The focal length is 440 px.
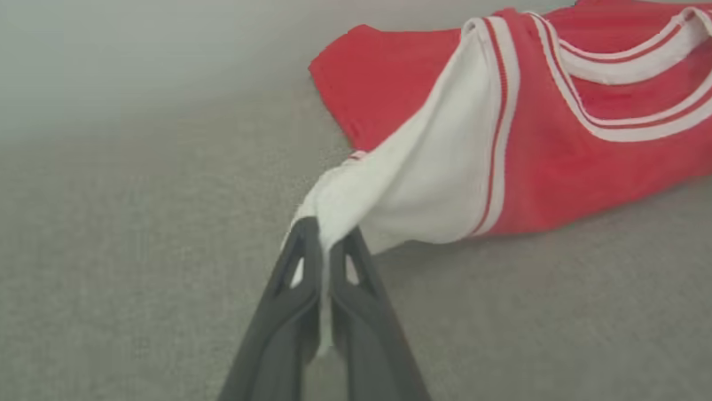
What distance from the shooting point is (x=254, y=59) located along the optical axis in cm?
49.5

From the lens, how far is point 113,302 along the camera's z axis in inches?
8.34

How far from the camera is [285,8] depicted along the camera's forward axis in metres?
0.459

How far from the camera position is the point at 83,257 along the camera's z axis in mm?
233

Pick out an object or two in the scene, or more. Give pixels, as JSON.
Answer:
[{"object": "garment", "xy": [577, 114]}]

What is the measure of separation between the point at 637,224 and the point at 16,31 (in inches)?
21.37

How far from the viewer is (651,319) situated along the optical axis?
195mm

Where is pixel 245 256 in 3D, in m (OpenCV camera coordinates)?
(-0.058, 0.030, 0.227)

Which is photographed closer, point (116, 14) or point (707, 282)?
point (707, 282)

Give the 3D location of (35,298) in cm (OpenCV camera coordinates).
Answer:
(-16.5, 5.1, 21.6)

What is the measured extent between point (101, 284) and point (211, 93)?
0.341 metres

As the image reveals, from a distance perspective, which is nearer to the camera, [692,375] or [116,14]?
[692,375]

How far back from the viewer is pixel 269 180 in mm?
266

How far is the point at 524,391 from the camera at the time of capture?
0.583 ft

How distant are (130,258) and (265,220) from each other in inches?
2.94

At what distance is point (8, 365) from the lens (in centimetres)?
19.3

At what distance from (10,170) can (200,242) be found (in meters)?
0.177

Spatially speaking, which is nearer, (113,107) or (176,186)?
(176,186)
